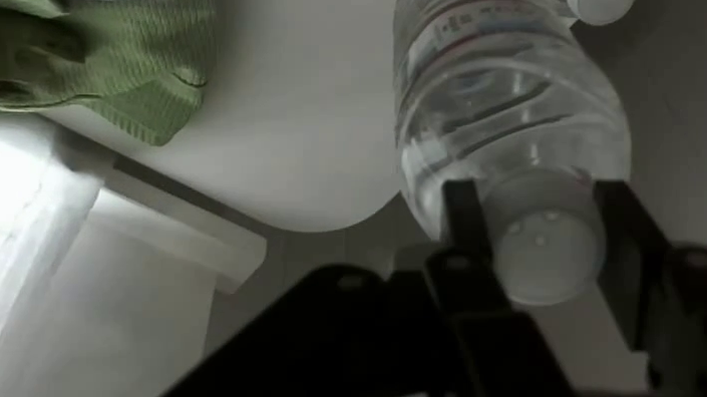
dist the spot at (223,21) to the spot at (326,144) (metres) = 0.132
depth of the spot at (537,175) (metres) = 0.162
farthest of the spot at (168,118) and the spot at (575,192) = spot at (168,118)
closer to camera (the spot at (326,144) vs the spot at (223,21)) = spot at (223,21)
